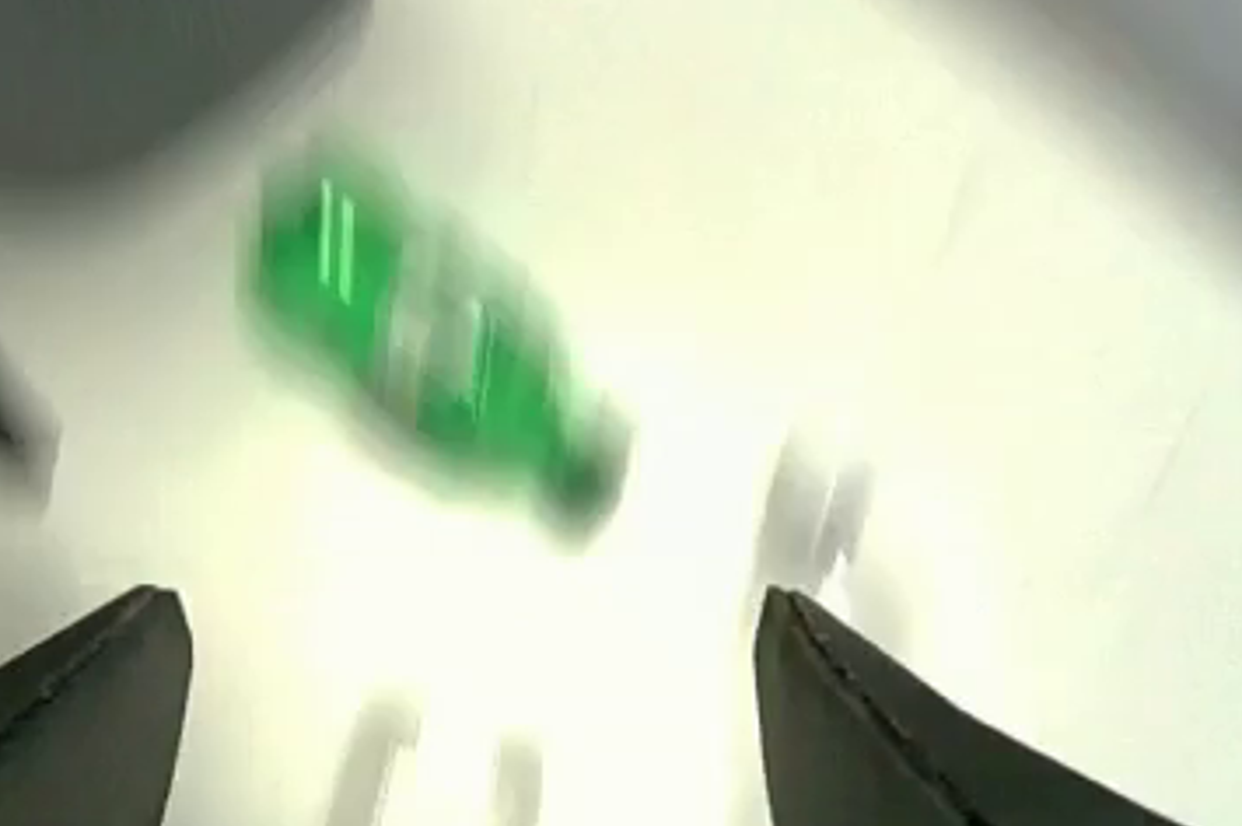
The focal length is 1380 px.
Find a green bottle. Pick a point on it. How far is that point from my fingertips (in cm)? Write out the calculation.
Where the fingertips would meet: at (471, 618), depth ≈ 14.9 cm
Green bottle: at (362, 278), depth ≈ 52.2 cm
Forward = object depth - fingertip depth = 52.2 - 14.9 = 37.3 cm
Right of the fingertips ≈ -5.7 cm
Down from the fingertips ≈ -8.8 cm
Straight-line distance = √(forward² + right² + down²) = √(37.3² + (-5.7)² + (-8.8)²) = 38.7 cm
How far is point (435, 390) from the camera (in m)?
0.510
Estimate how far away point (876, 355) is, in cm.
51.2
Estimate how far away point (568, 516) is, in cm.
49.8
